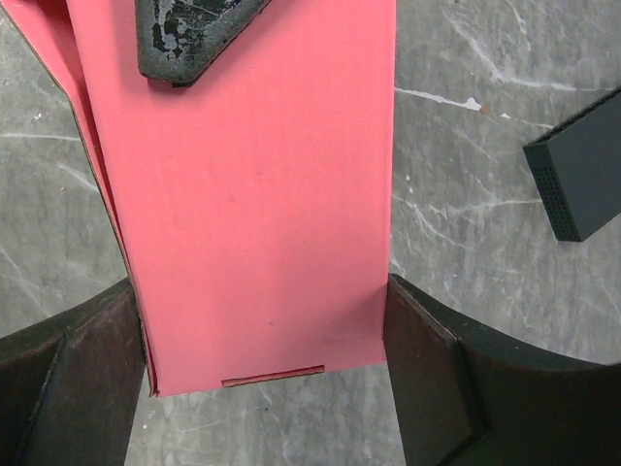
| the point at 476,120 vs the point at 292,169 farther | point at 476,120 |
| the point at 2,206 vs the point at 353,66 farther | point at 2,206 |
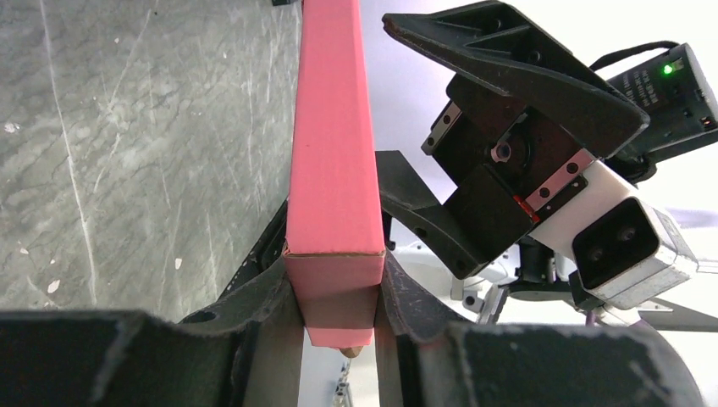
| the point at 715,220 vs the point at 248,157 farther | point at 715,220 |
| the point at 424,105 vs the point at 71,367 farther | point at 424,105 |
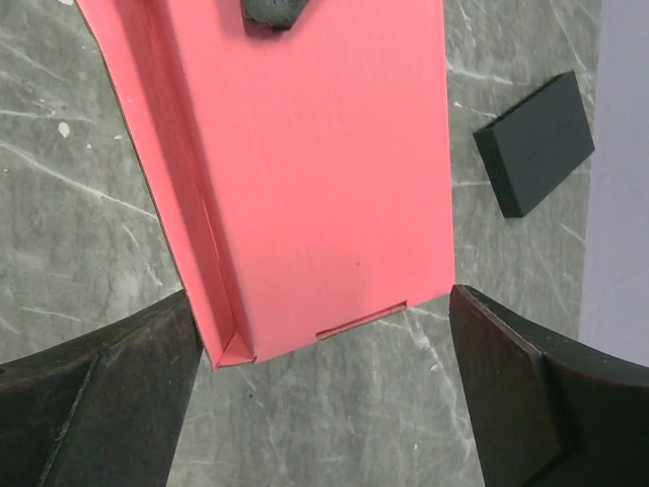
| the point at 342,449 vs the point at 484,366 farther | point at 342,449 |
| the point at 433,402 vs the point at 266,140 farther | point at 433,402 |
